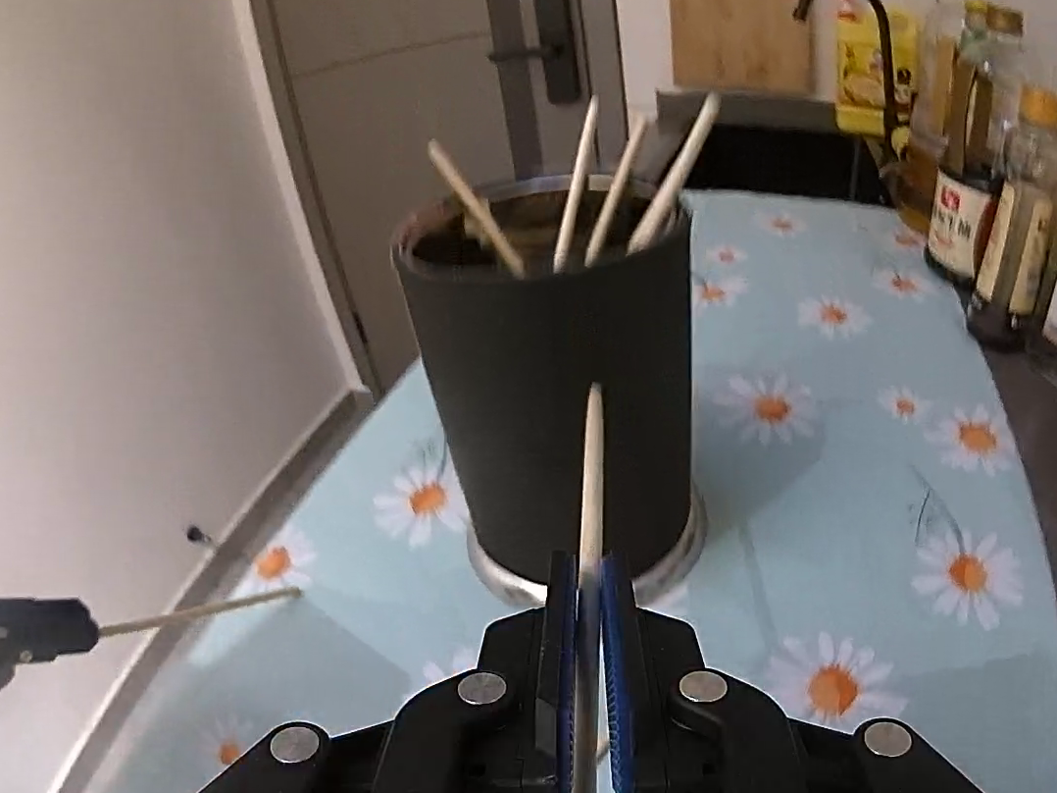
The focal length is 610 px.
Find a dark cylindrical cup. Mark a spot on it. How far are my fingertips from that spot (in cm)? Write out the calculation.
Where the fingertips would meet: pixel (580, 587), depth ≈ 12.9 cm
Dark cylindrical cup: pixel (514, 354), depth ≈ 18.6 cm
Forward = object depth - fingertip depth = 18.6 - 12.9 = 5.7 cm
Right of the fingertips ≈ -2.0 cm
Down from the fingertips ≈ -5.7 cm
Straight-line distance = sqrt(forward^2 + right^2 + down^2) = sqrt(5.7^2 + (-2.0)^2 + (-5.7)^2) = 8.3 cm
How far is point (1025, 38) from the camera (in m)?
0.314
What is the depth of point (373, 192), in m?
1.408
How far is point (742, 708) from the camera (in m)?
0.072
